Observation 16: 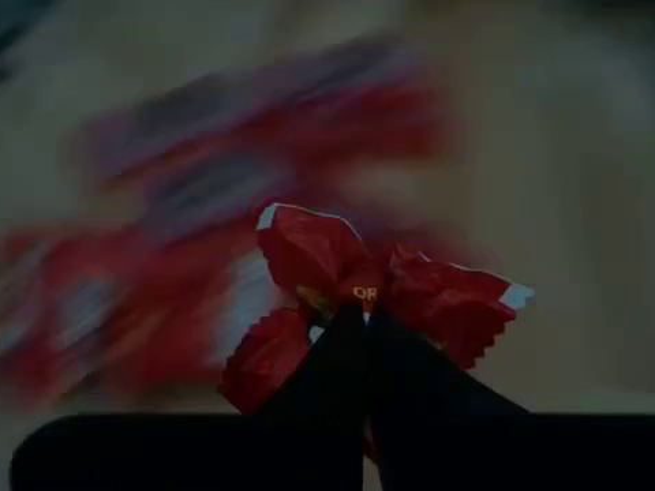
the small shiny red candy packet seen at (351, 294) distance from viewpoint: 11.5 centimetres
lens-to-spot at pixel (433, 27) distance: 31.4 centimetres
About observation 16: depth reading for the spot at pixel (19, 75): 30.7 centimetres
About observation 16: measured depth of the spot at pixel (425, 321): 11.0 centimetres
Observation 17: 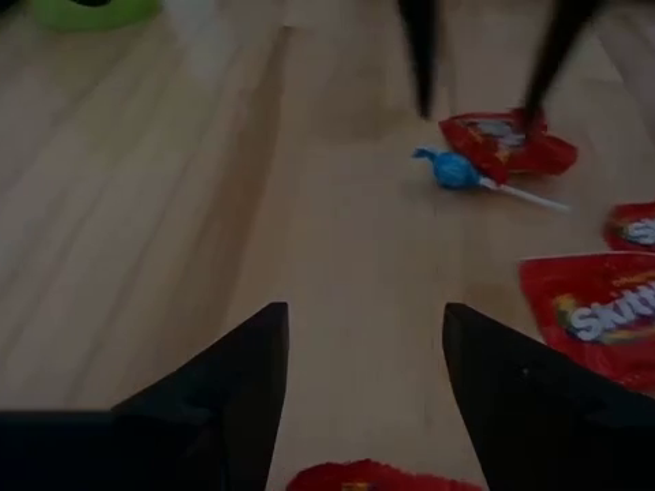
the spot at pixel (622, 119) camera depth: 30.5 centimetres
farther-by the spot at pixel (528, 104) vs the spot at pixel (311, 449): 4.2 centimetres
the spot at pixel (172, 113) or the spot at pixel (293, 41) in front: The spot at pixel (172, 113)
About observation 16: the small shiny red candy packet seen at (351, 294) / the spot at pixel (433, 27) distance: 26.9 centimetres
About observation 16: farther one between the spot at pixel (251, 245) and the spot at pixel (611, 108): The spot at pixel (611, 108)
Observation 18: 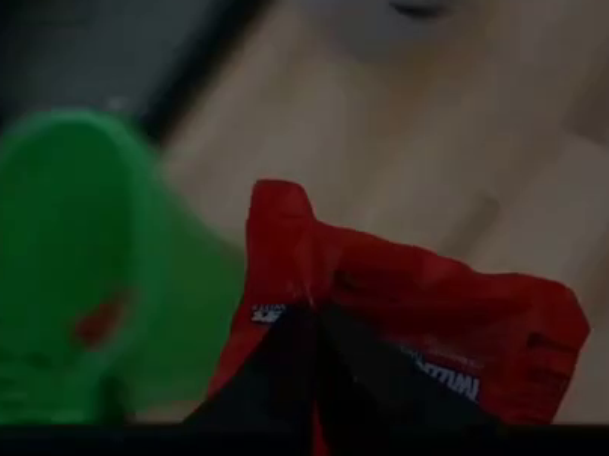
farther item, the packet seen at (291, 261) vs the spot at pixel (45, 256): The spot at pixel (45, 256)
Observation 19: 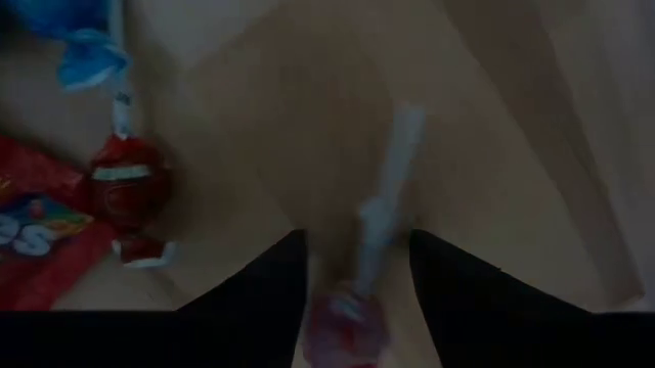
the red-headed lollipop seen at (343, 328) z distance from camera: 10.9 centimetres
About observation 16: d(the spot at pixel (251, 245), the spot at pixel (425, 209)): 9.0 centimetres
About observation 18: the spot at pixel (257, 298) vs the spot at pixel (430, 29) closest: The spot at pixel (257, 298)
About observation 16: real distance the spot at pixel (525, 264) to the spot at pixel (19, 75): 35.0 centimetres
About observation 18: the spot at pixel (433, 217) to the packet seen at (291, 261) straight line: 18.4 centimetres
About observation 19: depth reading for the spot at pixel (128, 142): 9.7 centimetres
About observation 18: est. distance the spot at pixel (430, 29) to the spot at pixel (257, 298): 26.6 centimetres
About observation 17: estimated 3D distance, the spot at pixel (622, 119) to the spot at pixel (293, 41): 25.5 centimetres
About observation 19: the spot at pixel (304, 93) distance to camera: 9.7 centimetres
